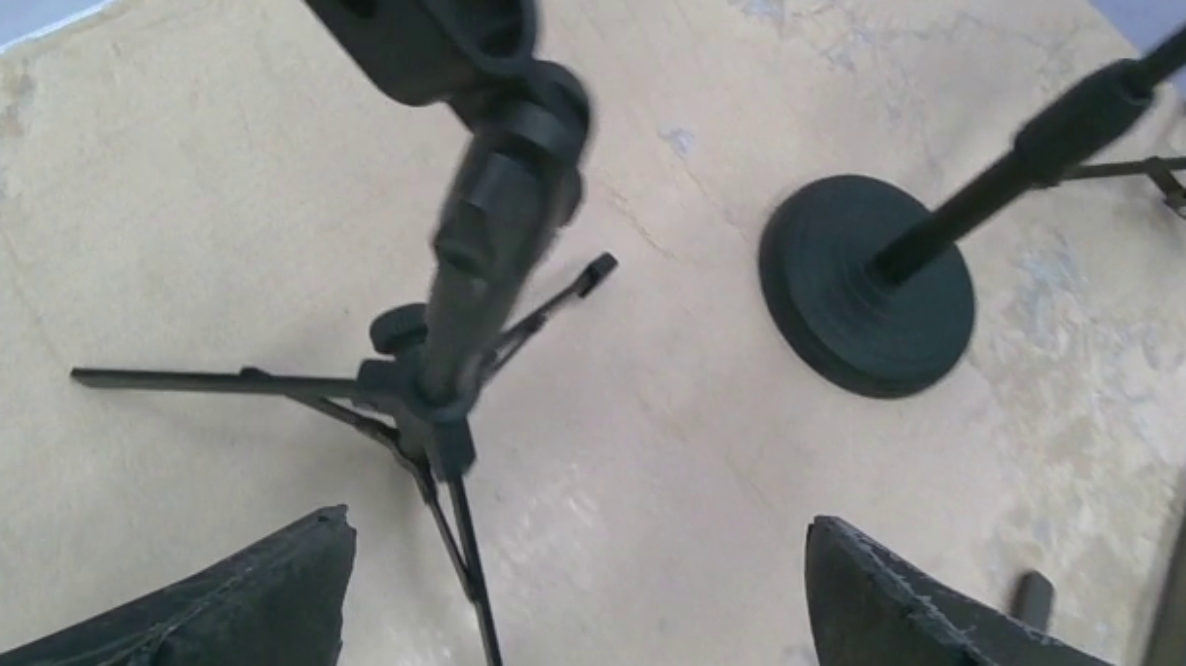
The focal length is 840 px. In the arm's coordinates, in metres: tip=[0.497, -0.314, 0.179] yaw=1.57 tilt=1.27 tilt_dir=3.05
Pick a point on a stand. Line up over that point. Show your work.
Stand: at (867, 283)
Going straight down, the gripper lands at: (475, 629)
Gap right in the picture ≈ 0.164 m
Gap up in the picture ≈ 0.159 m
Picture right, in the arm's axes = (cos(yaw), sin(yaw)) = (cos(1.57), sin(1.57)) = (0.001, 1.000)
Picture up, in the arm's axes = (-sin(yaw), cos(yaw)) = (-1.000, 0.001)
Move = gap right * picture right + gap up * picture up = 0.164 * (0.001, 1.000) + 0.159 * (-1.000, 0.001) = (-0.159, 0.164) m
New position = tip + move = (0.497, -0.314) + (-0.159, 0.164) = (0.338, -0.150) m
Length of the move = sqrt((-0.159)^2 + 0.164^2) = 0.228 m
Lined up to begin with (within 0.02 m)? 0.228 >= 0.02, so no
